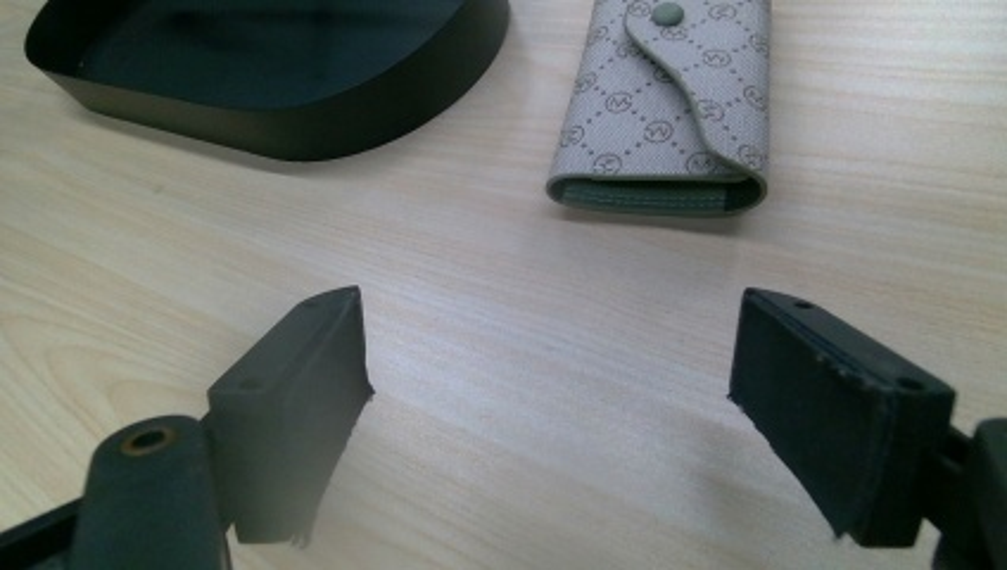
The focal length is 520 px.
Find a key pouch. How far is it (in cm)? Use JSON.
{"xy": [666, 100], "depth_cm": 16.1}
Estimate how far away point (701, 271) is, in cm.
15.2
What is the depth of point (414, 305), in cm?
17.1
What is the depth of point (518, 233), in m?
0.175
